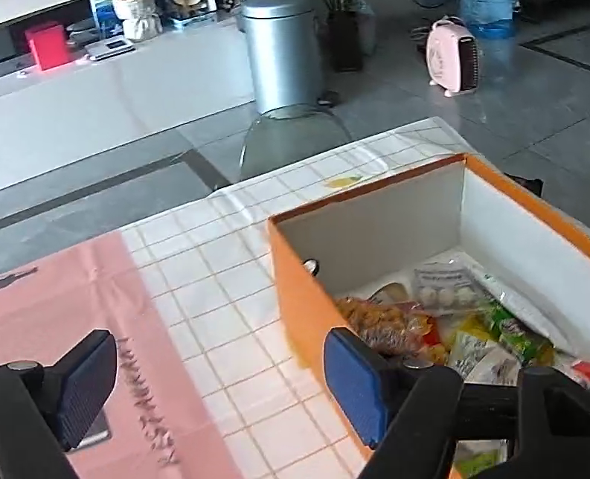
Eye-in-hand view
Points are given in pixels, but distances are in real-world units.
[INFO] Euclidean distance point <166, 25> to point <123, 145>: 0.48m
[INFO] point-to-point distance the orange box @ <477, 276>–point <112, 323>: 0.36m
